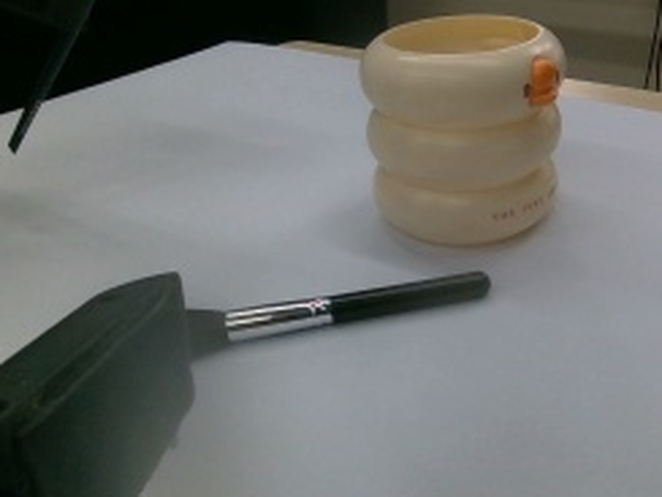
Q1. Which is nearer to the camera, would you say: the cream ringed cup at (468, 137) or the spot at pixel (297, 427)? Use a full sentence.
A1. Looking at the cream ringed cup at (468, 137) and the spot at pixel (297, 427), the camera sits closer to the spot at pixel (297, 427).

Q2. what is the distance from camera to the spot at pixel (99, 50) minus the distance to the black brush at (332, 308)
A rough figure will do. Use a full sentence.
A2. The difference in camera distance, the spot at pixel (99, 50) minus the black brush at (332, 308), is 69cm.

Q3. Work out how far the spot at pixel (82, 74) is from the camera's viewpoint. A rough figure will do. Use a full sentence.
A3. From the look of it, the spot at pixel (82, 74) is 95cm from the camera.

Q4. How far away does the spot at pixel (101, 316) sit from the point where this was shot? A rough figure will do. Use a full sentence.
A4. The spot at pixel (101, 316) sits 8cm from the camera.

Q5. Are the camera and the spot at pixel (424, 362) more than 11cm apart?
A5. Yes.

